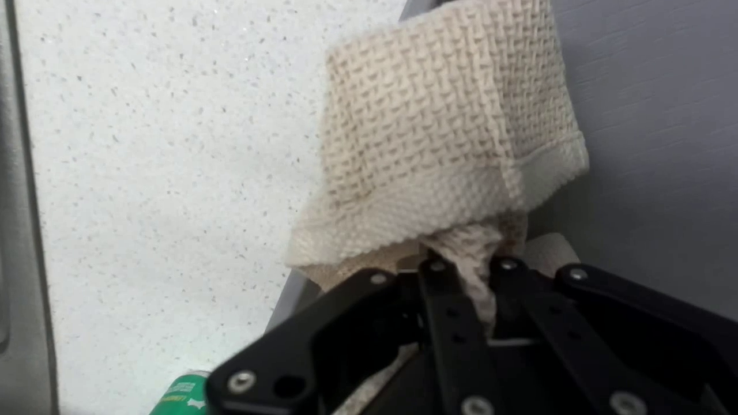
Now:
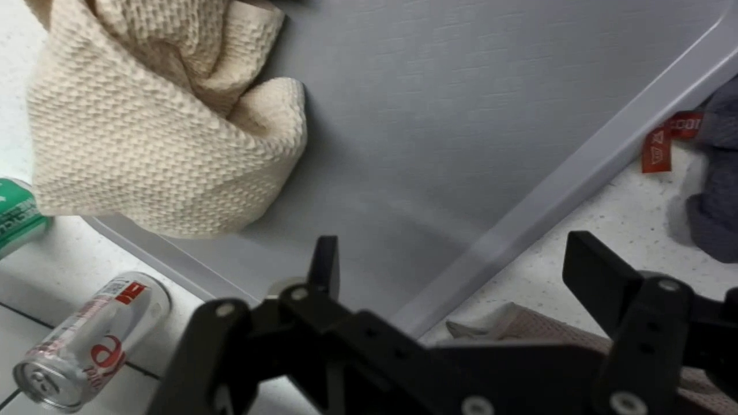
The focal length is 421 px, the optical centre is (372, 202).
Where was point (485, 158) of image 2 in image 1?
out of view
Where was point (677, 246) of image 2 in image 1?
out of view
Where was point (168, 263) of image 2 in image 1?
out of view
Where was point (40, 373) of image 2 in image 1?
out of view
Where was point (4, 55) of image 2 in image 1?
[201, 251]
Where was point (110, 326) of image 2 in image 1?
out of view
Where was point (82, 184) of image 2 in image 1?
out of view
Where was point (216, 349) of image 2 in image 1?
on the gripper
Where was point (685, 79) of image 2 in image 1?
out of view
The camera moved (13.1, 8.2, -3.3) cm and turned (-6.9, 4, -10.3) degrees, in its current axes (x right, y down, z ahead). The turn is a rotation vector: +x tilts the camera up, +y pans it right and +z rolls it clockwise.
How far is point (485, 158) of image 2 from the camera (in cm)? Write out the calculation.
Match in image 1: out of view, so can't triangulate
Estimated depth ≈ 26.7 cm
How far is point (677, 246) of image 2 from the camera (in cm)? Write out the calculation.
Match in image 1: out of view, so can't triangulate
Estimated depth ≈ 27.2 cm
